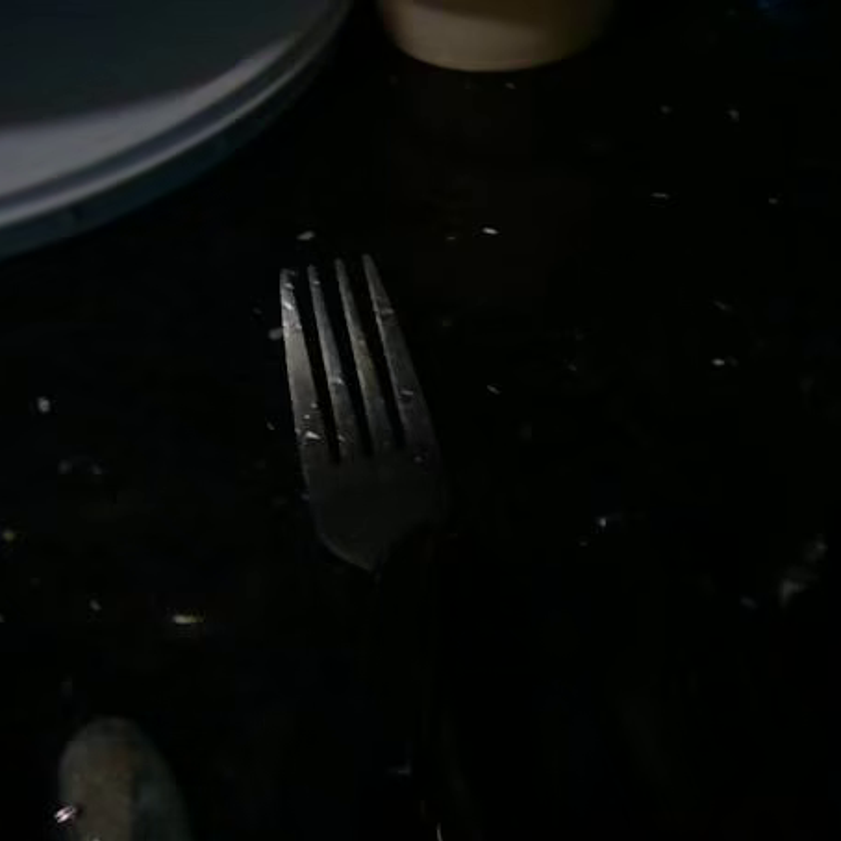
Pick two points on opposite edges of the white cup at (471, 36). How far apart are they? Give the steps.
Physical size ≈ 5.7 cm
Edge pixels: (391, 36), (597, 36)
Size in pixels = 597 - 391 = 206 px
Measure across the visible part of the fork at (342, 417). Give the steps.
Physical size ≈ 2.2 cm
Edge pixels: (295, 427), (424, 401)
Size in pixels = sqrt((424 - 295)^2 + (427 - 401)^2) = 132 px
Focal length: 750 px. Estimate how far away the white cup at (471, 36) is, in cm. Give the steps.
Distance from the camera = focal length * physical size / size in pixels = 750 * 5.7 / 206 = 20.8 cm
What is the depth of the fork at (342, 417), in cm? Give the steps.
Distance from the camera = focal length * physical size / size in pixels = 750 * 2.2 / 132 = 12.5 cm
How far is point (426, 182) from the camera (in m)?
0.181
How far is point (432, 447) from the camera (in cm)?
12.1
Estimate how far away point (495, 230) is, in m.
0.165
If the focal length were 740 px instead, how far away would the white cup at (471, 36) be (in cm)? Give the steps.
Distance from the camera = focal length * physical size / size in pixels = 740 * 5.7 / 206 = 20.5 cm
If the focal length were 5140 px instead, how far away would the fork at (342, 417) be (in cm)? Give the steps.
Distance from the camera = focal length * physical size / size in pixels = 5140 * 2.2 / 132 = 85.7 cm
